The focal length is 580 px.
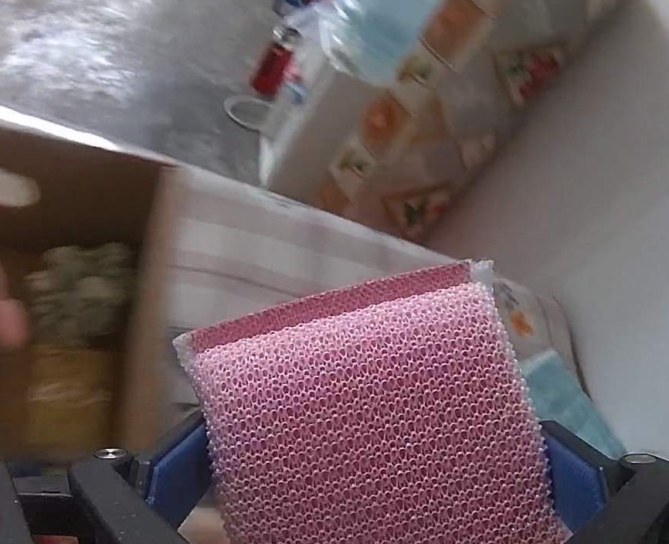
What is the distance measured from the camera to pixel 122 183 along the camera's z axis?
0.367m

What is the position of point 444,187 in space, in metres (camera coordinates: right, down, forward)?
(0.163, -0.127, 0.853)

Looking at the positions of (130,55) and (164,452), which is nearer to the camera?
(164,452)

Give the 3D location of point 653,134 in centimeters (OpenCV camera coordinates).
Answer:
(36.6, -16.3, 58.7)

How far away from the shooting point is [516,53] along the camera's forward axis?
67.9 centimetres

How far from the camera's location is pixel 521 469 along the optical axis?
11.1 centimetres

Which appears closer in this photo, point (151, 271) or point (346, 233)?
point (151, 271)

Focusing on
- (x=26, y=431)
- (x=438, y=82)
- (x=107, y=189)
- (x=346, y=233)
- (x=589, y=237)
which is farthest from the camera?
(x=438, y=82)

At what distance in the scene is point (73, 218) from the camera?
1.252 ft

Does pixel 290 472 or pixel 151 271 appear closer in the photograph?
pixel 290 472

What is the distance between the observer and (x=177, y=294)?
16.89 inches

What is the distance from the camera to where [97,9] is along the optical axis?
1.391m

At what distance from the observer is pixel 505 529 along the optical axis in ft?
0.350

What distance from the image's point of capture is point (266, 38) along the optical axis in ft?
5.502

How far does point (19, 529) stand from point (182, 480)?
0.045m

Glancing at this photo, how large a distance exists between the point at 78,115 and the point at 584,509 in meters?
1.234

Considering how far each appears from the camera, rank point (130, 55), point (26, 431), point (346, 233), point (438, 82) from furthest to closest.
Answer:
point (130, 55) > point (438, 82) > point (346, 233) > point (26, 431)

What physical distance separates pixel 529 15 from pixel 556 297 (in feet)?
1.159

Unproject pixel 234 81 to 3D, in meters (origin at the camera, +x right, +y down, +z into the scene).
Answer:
(-0.265, -0.495, 1.447)

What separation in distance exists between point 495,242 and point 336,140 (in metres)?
0.380

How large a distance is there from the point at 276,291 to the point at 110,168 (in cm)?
17.5

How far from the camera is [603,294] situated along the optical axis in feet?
1.996

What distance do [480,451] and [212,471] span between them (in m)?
0.058
